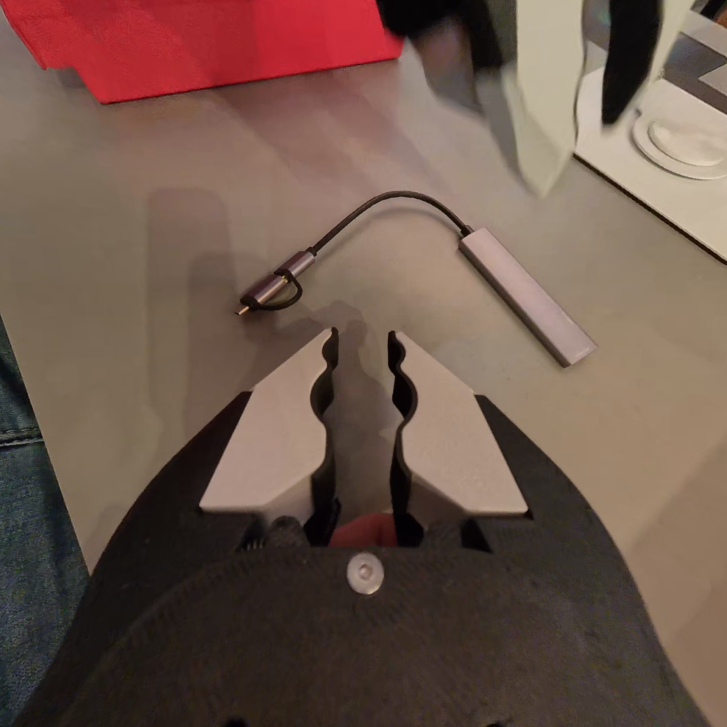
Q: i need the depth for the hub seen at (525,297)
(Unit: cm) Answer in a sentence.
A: The hub seen at (525,297) sits 19.3cm from the camera.
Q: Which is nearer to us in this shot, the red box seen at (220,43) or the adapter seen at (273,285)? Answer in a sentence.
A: Depth-wise, of the red box seen at (220,43) and the adapter seen at (273,285), the nearer is the adapter.
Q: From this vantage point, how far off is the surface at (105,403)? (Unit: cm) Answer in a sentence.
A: Relative to the camera, the surface at (105,403) sits at a depth of 15.6cm.
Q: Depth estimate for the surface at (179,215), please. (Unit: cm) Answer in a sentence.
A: Along the camera's viewing axis, the surface at (179,215) is 20.6cm out.
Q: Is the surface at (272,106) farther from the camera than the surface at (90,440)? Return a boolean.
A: True
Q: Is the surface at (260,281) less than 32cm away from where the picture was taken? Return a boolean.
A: True
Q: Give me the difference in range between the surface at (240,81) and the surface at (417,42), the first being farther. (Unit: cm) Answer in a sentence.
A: With the surface at (417,42) set to zero depth, the surface at (240,81) sits at 15.8cm.
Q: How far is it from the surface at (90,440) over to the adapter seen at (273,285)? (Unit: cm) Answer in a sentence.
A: distance from the surface at (90,440) to the adapter seen at (273,285) is roughly 11.9cm
